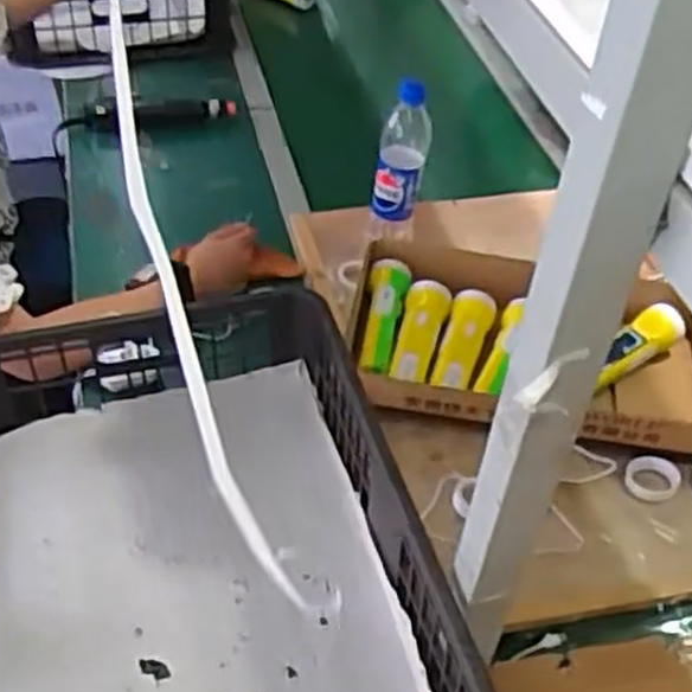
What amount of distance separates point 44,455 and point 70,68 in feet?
3.062

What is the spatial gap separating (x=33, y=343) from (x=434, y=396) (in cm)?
42.0

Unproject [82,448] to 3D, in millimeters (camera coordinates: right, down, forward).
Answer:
(-286, 111, 998)

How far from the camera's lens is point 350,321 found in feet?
3.798

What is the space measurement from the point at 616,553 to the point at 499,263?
377 millimetres

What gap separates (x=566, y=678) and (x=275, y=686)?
0.256m

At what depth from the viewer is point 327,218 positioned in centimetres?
131.9

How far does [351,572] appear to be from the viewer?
34.30 inches

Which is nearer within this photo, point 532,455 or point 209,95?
point 532,455

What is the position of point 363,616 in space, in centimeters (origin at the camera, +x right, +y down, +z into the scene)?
(1.6, 24.3, 82.3)

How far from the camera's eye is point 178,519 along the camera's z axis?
3.026ft

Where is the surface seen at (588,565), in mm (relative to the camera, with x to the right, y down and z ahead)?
(235, 215, 907)

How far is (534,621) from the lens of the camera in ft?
2.814

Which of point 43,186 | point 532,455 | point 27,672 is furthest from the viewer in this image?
point 43,186

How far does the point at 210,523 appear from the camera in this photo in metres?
0.915

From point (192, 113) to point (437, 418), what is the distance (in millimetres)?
760

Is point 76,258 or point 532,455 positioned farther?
point 76,258

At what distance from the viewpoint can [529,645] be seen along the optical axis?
2.761 ft

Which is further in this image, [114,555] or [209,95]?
[209,95]

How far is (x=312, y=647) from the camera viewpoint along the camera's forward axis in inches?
31.77

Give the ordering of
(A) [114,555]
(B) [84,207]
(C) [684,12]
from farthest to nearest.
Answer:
(B) [84,207]
(A) [114,555]
(C) [684,12]

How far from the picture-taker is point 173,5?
1.665 metres

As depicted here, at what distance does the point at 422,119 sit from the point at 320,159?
1.043 metres
